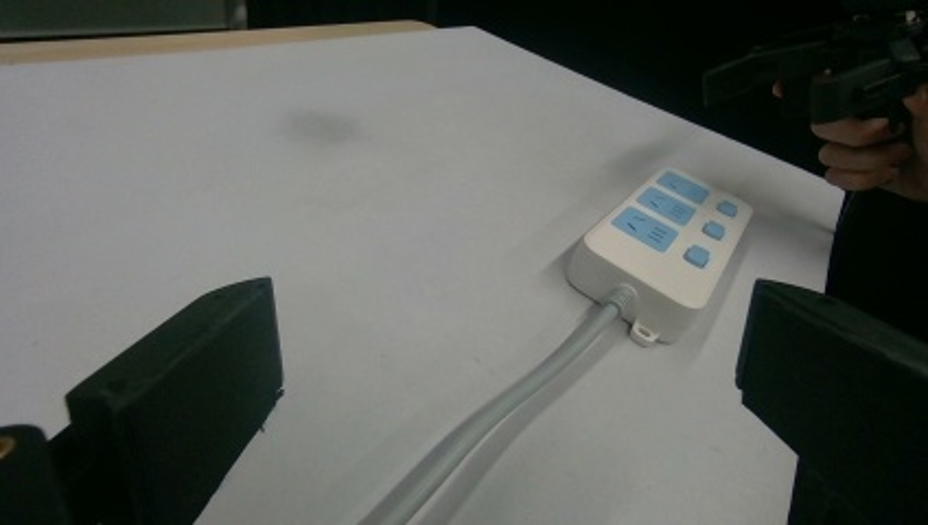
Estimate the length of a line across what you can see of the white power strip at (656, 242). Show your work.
True size ~ 7.3 cm
Edges: (616, 208), (713, 290)
Size in pixels = sqrt((713 - 616)**2 + (290 - 208)**2) = 127 px
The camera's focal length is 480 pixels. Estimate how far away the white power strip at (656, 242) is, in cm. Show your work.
Depth = focal length * true size / size in pixels = 480 * 7.3 / 127 = 27.6 cm
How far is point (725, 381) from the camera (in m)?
0.24
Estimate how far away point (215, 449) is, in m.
0.07
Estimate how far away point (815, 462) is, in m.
0.07
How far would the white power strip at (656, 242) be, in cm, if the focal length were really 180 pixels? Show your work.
Depth = focal length * true size / size in pixels = 180 * 7.3 / 127 = 10.3 cm
